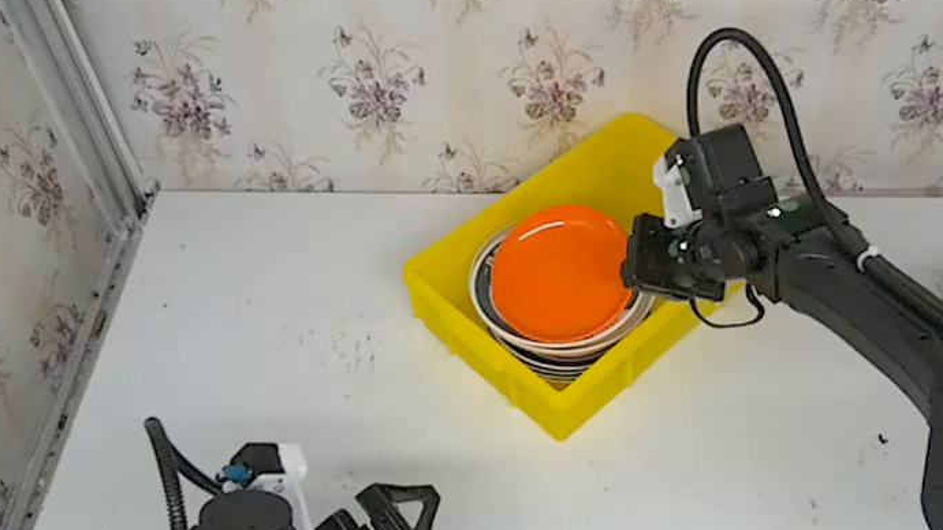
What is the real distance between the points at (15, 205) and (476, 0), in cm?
53.3
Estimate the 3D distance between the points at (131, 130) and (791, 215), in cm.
84.2
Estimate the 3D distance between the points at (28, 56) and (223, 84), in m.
0.204
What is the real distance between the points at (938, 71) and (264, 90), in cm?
80.1
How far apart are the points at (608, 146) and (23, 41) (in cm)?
64.4
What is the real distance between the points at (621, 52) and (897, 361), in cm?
62.3
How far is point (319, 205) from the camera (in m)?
1.259
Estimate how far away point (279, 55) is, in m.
1.159
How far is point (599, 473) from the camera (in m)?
1.000
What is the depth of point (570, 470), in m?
1.004
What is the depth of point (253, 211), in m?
1.257
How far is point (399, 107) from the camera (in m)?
1.202
